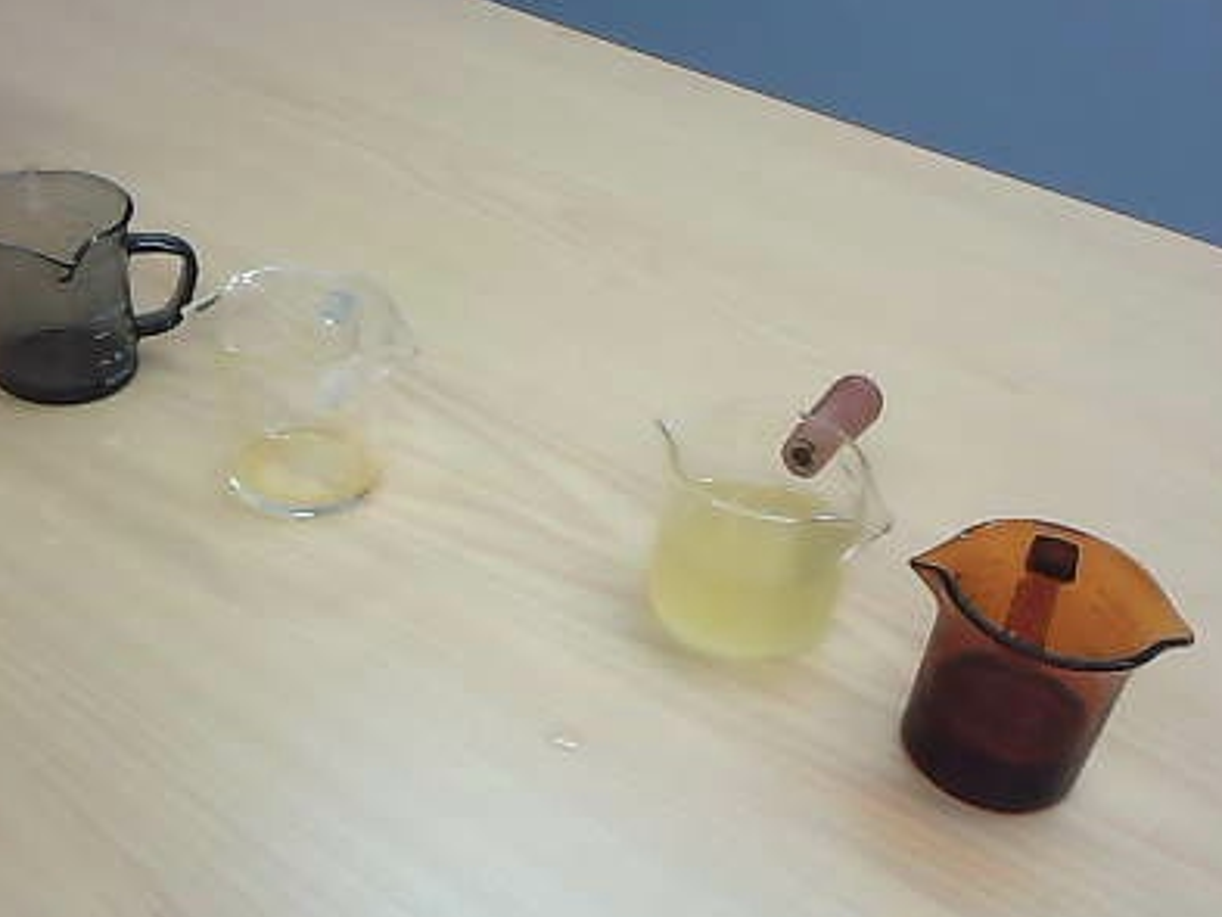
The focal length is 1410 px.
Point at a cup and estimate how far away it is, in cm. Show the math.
Location: (48, 244)
Edges: (49, 172), (115, 390)
Size in the image = √((115 - 49)² + (390 - 172)²) = 228 px
True size ≈ 7.8 cm
Distance from the camera = focal length · true size / size in the image = 1410 · 7.8 / 228 = 48.2 cm
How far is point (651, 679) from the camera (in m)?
0.416
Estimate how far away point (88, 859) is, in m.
0.348
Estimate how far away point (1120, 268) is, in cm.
64.9
